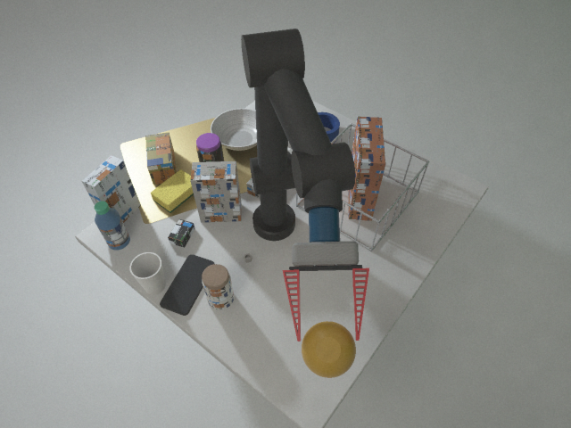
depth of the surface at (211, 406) 154.4 cm from the camera.
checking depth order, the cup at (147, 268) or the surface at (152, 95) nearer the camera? That's the cup at (147, 268).
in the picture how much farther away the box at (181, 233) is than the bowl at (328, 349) That's about 43.3 cm.
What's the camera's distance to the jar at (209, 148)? That's 119.1 cm.
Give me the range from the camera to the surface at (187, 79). 268.7 cm, roughly.
